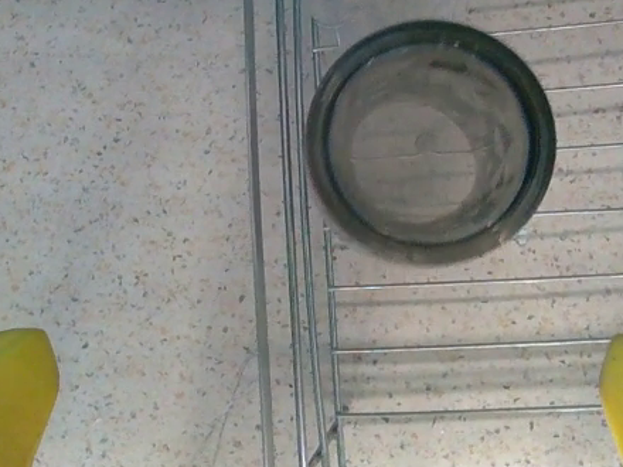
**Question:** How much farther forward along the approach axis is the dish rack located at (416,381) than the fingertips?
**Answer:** About 13.4 cm along the axis.

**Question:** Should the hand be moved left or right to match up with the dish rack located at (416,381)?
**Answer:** Should be right.

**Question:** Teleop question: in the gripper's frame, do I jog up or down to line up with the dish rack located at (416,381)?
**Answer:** Go down.

